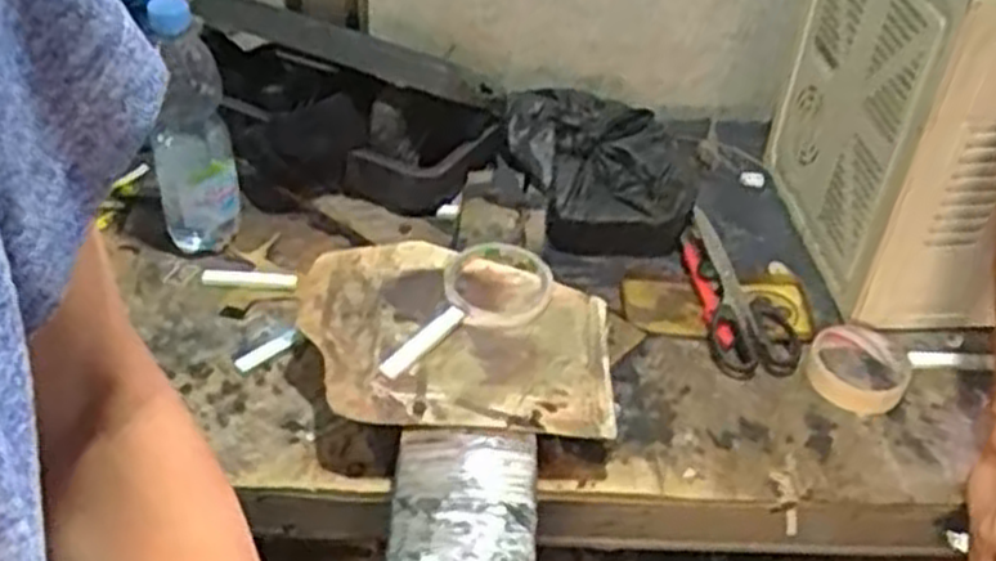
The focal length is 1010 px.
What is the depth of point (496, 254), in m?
0.783
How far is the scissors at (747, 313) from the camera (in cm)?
86.5
